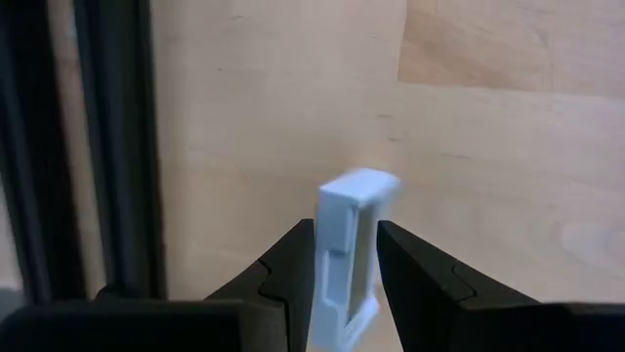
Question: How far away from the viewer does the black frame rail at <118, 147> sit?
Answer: 5 in

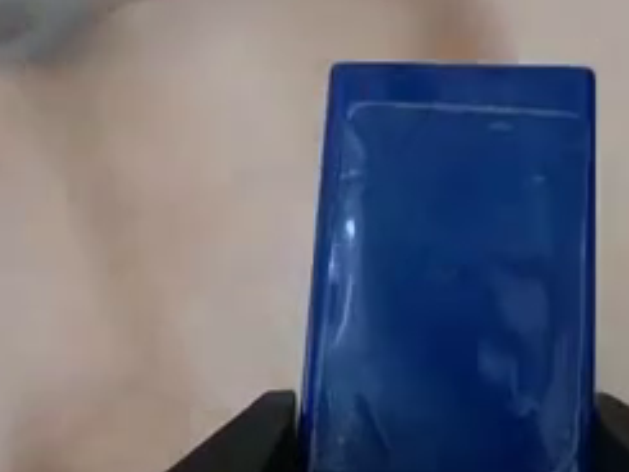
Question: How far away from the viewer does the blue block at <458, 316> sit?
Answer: 4 in

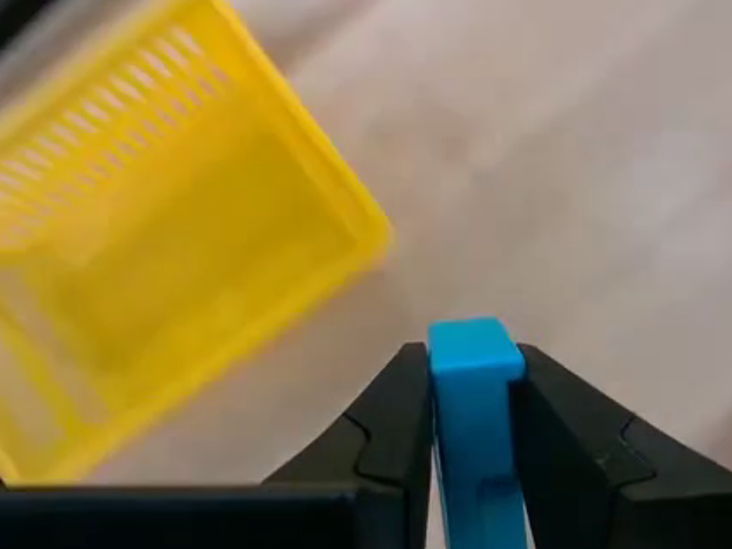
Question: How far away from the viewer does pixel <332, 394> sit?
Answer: 9 in

